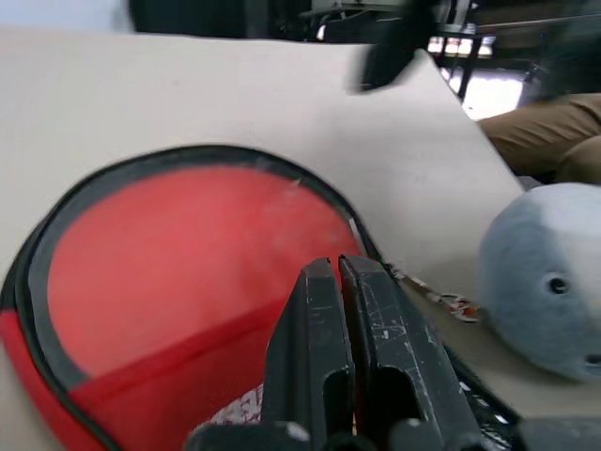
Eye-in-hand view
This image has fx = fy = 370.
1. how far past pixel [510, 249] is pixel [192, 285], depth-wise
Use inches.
The distance from the camera to pixel [192, 285] minus the distance to pixel [510, 249] comes out to 0.9 inches.
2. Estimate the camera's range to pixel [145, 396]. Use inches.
Seen from the camera, pixel [145, 396] lies at a depth of 4.9 inches.
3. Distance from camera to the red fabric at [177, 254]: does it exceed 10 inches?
No.
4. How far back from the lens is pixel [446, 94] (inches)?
The photo places pixel [446, 94] at a depth of 16.4 inches.
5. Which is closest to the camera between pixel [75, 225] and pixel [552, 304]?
Of the two, pixel [75, 225] and pixel [552, 304], the one nearest the camera is pixel [552, 304].
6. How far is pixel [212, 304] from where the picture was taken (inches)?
The camera depth at pixel [212, 304] is 6.1 inches.
